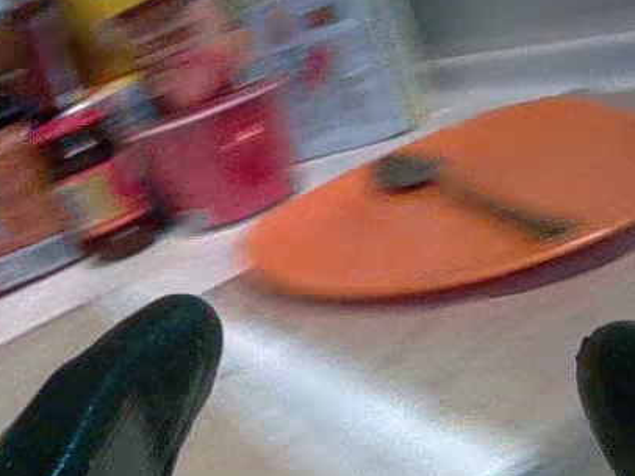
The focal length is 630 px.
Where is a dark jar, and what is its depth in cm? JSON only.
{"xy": [97, 183], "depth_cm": 44.3}
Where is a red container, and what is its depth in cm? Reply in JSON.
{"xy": [219, 162], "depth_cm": 42.8}
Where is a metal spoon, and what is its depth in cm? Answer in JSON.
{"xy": [399, 173], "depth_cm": 39.0}
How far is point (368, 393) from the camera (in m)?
0.206
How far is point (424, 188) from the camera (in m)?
0.366
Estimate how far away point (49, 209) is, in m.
0.471
